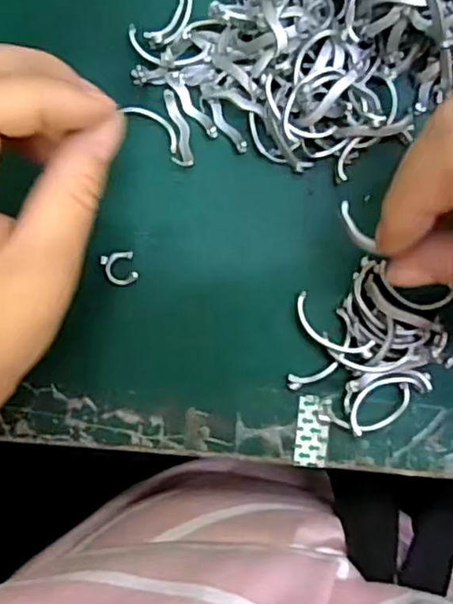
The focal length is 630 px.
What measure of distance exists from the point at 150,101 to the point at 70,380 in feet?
0.401

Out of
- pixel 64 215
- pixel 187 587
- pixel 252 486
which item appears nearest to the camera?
pixel 64 215

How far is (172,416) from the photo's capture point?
261 mm

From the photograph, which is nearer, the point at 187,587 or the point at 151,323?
the point at 187,587

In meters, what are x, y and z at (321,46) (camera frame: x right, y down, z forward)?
(0.038, -0.102, 0.247)

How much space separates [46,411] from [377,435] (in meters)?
0.136

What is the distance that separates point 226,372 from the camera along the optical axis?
26.1 centimetres

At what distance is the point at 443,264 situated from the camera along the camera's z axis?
0.199 meters

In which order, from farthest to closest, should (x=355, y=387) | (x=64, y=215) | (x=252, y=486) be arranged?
(x=252, y=486), (x=355, y=387), (x=64, y=215)

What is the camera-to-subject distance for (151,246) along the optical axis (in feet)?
0.850

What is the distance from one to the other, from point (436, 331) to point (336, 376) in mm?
42

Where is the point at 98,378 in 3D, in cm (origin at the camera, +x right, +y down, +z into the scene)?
(-5.4, 3.2, 26.2)

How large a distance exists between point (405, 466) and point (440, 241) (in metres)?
0.104

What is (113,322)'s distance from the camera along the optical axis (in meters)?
0.261

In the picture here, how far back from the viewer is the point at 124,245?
25.8cm

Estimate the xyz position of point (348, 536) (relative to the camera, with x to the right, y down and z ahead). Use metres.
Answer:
(0.055, 0.106, 0.297)

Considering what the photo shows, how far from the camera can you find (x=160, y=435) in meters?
0.261

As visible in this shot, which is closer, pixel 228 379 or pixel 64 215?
pixel 64 215

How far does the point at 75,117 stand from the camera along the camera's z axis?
175 millimetres

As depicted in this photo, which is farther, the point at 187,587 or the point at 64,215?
the point at 187,587

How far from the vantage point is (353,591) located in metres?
0.241

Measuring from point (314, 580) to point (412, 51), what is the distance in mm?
203

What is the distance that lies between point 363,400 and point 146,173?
0.127m
